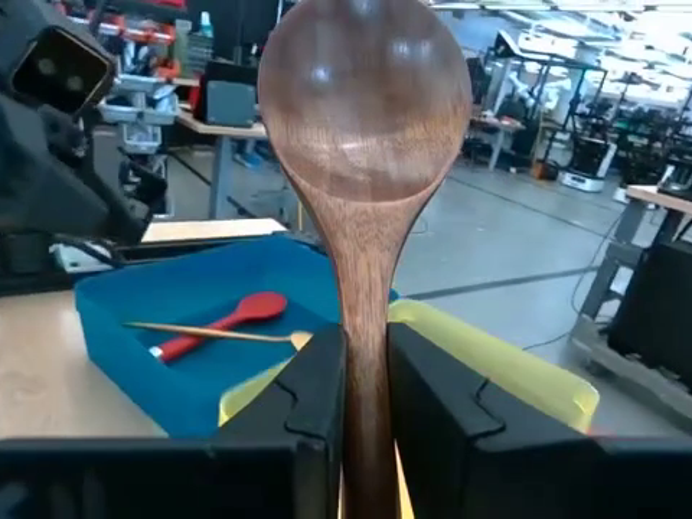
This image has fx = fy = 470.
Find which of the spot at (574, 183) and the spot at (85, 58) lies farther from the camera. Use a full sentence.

Of the spot at (574, 183) and the spot at (85, 58), the more distant from the viewpoint is the spot at (574, 183).

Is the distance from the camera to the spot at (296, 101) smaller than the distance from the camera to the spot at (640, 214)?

yes

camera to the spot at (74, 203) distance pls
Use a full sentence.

The range from the camera to the spot at (74, 203) is 8.3 in.

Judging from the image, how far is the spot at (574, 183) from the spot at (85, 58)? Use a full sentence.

The actual distance between the spot at (574, 183) and the spot at (85, 58) is close to 242.1 in.

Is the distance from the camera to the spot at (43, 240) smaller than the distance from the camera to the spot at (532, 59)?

yes

